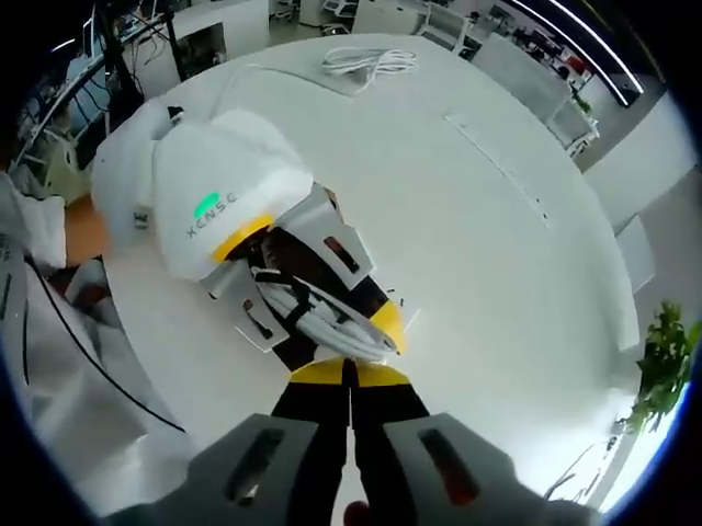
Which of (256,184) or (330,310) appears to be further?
(330,310)

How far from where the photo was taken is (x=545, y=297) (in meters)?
0.262

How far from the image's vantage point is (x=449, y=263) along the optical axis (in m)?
0.245

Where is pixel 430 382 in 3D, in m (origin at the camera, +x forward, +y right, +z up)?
(0.201, 0.081, -0.123)

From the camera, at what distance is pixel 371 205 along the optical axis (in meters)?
0.251

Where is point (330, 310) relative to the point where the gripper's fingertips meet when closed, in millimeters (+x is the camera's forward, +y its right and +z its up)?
(16, -24, 24)

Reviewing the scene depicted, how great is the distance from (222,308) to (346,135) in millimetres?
261

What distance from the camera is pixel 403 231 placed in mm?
247

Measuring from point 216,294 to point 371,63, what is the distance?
0.444 meters

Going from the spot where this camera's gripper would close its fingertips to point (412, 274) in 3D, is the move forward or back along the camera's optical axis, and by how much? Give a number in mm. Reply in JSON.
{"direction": "forward", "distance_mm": 106}

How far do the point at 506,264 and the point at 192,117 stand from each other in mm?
528

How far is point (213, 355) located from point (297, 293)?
125 millimetres

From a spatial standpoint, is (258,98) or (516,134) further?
(516,134)

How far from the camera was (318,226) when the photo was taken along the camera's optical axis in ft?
0.446

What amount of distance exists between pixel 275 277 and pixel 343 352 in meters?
0.059

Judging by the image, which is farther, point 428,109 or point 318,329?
point 428,109

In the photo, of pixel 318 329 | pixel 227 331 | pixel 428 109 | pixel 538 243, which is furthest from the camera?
pixel 428 109

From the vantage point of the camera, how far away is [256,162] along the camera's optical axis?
62 millimetres

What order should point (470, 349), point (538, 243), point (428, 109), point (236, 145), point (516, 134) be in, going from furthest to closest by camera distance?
point (516, 134)
point (428, 109)
point (538, 243)
point (470, 349)
point (236, 145)

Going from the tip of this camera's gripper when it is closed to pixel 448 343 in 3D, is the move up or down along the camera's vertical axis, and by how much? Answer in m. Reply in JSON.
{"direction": "down", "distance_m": 0.031}

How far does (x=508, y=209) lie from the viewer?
297mm

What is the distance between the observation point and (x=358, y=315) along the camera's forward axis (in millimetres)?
142

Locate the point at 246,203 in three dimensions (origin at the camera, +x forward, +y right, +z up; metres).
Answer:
(0.065, -0.032, 0.018)

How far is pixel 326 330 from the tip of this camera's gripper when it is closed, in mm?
29

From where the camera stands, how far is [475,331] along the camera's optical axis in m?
0.225

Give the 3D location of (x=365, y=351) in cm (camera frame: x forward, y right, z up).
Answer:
(12.9, 0.9, -5.3)

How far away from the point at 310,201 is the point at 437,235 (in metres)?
0.174
